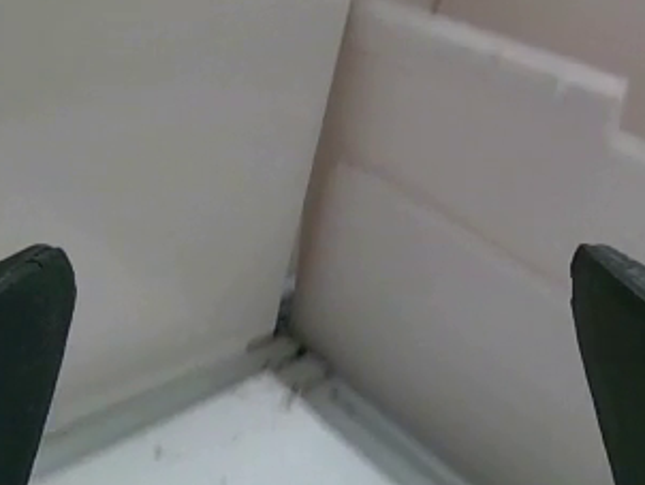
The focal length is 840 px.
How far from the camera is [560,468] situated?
55.4 centimetres

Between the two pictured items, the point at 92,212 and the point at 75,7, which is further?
the point at 92,212

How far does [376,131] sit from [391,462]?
0.230m

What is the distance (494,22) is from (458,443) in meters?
0.326

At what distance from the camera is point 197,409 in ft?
1.887

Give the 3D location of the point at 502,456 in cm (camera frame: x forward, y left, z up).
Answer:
(58.3, -12.4, -14.6)

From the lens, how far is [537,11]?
62.9 cm

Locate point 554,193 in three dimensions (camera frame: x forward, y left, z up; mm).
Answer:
(509, -143, 31)

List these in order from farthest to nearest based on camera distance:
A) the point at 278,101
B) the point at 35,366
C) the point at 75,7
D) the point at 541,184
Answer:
the point at 278,101 > the point at 541,184 > the point at 75,7 > the point at 35,366

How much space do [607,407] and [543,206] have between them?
0.399 meters

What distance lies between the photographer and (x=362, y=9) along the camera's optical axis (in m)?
0.557

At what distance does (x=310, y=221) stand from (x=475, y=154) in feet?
0.541

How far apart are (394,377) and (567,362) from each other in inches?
5.72

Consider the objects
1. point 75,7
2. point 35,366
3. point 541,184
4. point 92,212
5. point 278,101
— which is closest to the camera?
point 35,366

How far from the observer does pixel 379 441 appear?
60.5cm

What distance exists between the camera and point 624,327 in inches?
4.87

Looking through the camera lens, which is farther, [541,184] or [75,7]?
[541,184]

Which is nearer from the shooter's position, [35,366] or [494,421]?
[35,366]

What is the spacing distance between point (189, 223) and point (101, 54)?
0.147 meters

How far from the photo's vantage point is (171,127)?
0.490m

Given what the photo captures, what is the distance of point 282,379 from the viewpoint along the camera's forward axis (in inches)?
25.12

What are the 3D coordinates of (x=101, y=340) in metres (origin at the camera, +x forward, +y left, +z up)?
(0.539, 0.139, -0.061)

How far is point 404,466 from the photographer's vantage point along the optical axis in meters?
0.591
